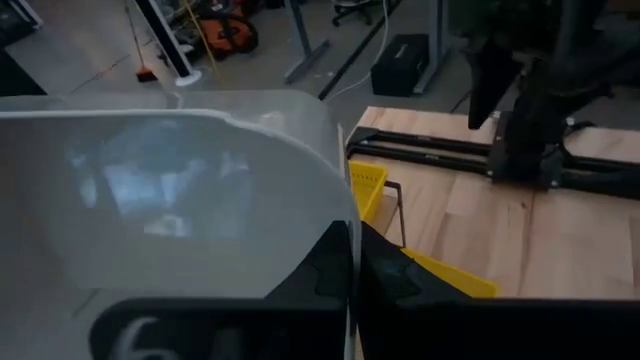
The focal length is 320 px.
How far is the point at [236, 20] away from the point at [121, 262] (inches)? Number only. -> 155.3
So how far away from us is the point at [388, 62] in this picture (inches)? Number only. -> 94.4
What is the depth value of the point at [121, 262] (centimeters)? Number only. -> 18.6
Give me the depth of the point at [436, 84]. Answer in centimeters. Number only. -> 241.1
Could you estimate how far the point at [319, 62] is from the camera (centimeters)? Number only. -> 317.1
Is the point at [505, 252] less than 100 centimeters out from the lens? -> Yes.
